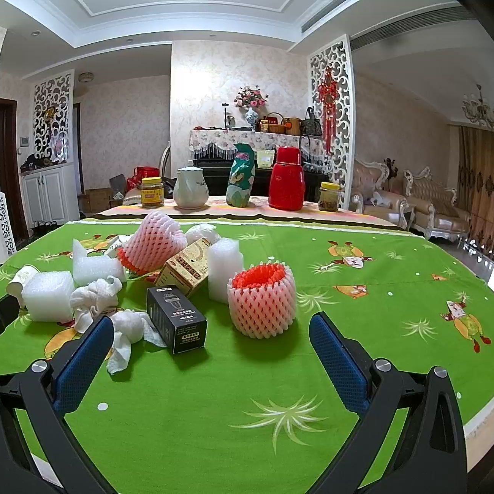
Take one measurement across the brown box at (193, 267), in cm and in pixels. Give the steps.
Actual span ≈ 5.5 cm
Edges: (171, 257), (208, 275)
Span in pixels = √((208 − 171)² + (275 − 257)²) = 41 px
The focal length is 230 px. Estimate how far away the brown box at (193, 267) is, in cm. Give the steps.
Distance = focal length × actual span / span in pixels = 230 × 5.5 / 41 = 30.9 cm
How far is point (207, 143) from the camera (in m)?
2.313
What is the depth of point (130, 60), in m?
2.378
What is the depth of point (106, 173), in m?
3.743
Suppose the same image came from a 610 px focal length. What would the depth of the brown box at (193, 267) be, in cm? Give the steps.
Distance = focal length × actual span / span in pixels = 610 × 5.5 / 41 = 81.8 cm
